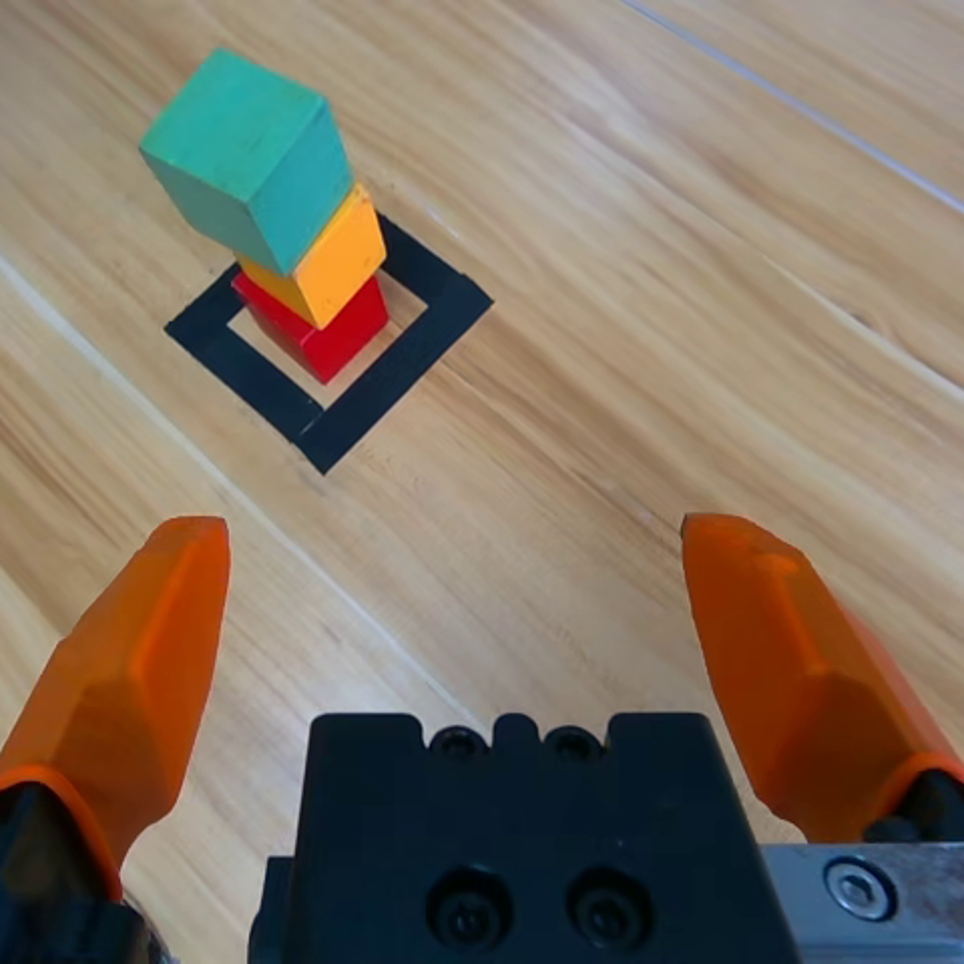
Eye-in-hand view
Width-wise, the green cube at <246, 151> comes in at 5.5cm.
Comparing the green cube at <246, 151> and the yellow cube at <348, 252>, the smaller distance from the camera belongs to the green cube.
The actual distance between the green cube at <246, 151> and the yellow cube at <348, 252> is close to 5.9cm.
